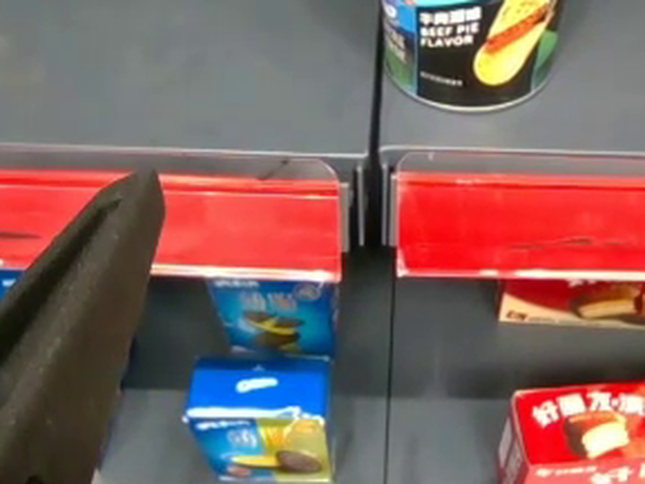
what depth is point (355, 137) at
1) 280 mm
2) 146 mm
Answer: 1) 280 mm
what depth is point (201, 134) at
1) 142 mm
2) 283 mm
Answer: 2) 283 mm
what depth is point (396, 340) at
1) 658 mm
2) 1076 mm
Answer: 1) 658 mm
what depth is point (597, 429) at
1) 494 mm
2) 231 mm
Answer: 1) 494 mm
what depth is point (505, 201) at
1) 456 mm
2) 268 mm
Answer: 2) 268 mm
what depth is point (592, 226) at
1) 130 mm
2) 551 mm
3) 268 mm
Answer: 3) 268 mm
